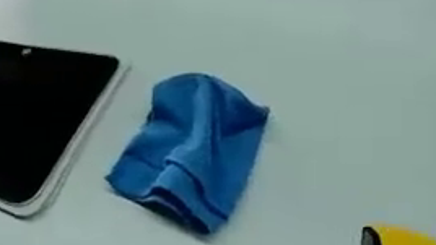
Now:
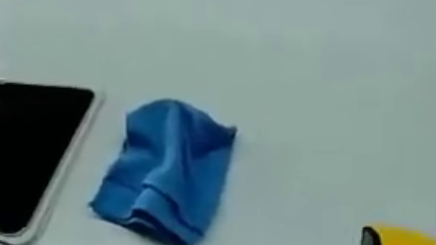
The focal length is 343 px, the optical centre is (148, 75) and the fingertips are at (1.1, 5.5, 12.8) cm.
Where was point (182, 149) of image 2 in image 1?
[211, 126]
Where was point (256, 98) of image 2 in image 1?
[289, 80]
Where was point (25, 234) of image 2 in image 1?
[32, 204]
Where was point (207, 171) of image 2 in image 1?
[237, 151]
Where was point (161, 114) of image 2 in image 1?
[191, 88]
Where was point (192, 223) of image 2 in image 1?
[217, 205]
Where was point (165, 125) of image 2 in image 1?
[194, 101]
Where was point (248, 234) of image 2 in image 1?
[272, 222]
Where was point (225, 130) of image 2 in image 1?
[258, 110]
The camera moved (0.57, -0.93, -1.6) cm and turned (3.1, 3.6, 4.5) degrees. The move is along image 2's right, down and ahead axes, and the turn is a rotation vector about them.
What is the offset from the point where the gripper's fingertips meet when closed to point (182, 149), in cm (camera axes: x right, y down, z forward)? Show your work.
Match in image 1: (211, 126)
Lens distortion: small
With the camera's turn undone = (211, 126) rotated by (-3.1, -3.6, -4.5) degrees = (194, 140)
Shift in x = 194 - 182 = 12 px
Pixels from centre = 194 - 148 = 46 px
Depth = (focal length × move right - pixels from centre × move ahead) / shift = (343 × 0.57 - 46 × (-1.6)) / 12 = (195.51 - (-73.6)) / 12 = 269.11 / 12 = 22.4 cm
Right of the camera ≈ 2.3 cm
Down from the camera ≈ 5.0 cm
Offset = (right, down, depth) - fingertips = (2.3, 5.0, 22.4) - (1.1, 5.5, 12.8) = (1.2, -0.5, 9.6) cm
If I closed now, would that point be between the fingertips? no
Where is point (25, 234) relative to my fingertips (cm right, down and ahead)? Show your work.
Match in image 1: (32, 204)
Lens distortion: too large to triangulate
Depth ≈ 20.1 cm
Right of the camera ≈ -8.3 cm
Down from the camera ≈ 10.7 cm
Offset = (right, down, depth) - fingertips = (-8.3, 10.7, 20.1) - (1.1, 5.5, 12.8) = (-9.4, 5.2, 7.3) cm
If I closed now, would that point be between the fingertips? no
